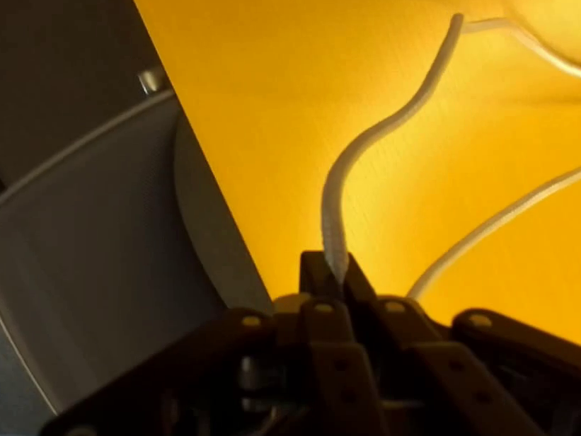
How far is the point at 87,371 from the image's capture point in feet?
1.702

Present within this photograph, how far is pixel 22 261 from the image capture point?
446 mm

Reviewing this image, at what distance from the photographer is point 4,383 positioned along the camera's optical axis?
259.1 centimetres

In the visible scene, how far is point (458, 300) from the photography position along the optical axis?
52.9cm

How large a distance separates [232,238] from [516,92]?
14.74 inches

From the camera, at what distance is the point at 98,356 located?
1.741 feet

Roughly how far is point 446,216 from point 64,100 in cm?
155.7

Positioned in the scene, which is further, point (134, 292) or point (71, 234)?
point (134, 292)

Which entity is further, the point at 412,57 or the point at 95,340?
the point at 95,340

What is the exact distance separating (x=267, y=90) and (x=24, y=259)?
270mm

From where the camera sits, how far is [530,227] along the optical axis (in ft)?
1.544

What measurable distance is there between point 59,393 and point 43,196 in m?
0.198

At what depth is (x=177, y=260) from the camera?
645 mm

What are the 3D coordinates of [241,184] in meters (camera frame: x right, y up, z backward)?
(-0.051, 0.035, -0.536)

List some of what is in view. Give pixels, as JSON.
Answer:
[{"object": "strand", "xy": [334, 215]}]

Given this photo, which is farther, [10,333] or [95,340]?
[95,340]

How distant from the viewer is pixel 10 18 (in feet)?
5.241

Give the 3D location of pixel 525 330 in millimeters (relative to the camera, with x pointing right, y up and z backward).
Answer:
(52, -25, -123)
